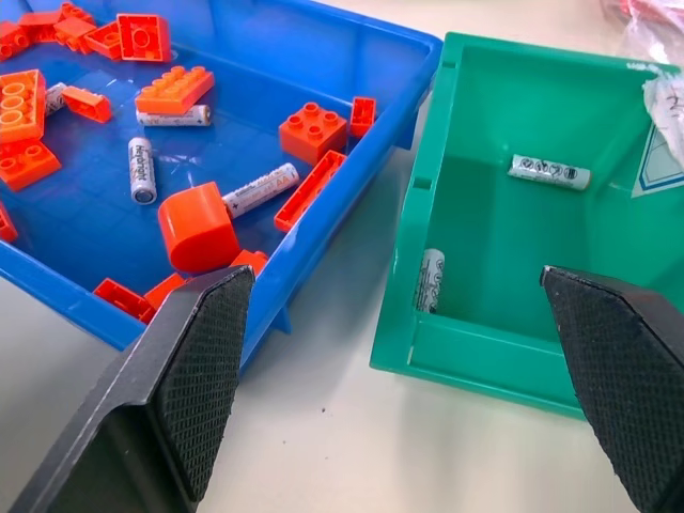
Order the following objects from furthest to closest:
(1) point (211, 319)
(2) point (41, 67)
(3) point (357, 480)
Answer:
(2) point (41, 67), (3) point (357, 480), (1) point (211, 319)

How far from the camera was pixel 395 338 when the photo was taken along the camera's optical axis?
0.511ft

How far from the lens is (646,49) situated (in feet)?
1.054

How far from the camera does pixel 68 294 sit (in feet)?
0.500

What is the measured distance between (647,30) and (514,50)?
0.197 metres

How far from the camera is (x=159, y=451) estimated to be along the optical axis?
6.0 centimetres

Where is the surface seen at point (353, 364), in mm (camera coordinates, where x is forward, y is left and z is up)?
(203, -8, -52)

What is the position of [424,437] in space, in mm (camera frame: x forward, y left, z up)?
(185, -39, -80)

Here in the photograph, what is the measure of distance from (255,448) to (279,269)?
80 mm

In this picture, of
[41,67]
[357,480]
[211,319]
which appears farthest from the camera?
[41,67]

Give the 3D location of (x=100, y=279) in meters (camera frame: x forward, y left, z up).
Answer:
(0.223, 0.125, -0.012)

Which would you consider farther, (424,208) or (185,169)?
(185,169)

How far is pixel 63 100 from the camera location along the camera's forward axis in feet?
0.974

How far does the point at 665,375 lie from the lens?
6.2 centimetres

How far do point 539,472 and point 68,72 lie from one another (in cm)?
40.2

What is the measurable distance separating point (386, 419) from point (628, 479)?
5.05 inches

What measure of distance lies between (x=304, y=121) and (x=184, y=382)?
234 millimetres

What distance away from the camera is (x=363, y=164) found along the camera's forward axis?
20.3 centimetres

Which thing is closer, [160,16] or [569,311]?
[569,311]

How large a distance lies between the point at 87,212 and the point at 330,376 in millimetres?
174

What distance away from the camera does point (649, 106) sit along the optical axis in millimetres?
217

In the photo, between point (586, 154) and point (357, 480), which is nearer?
point (357, 480)

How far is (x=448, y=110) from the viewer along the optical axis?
0.210 metres
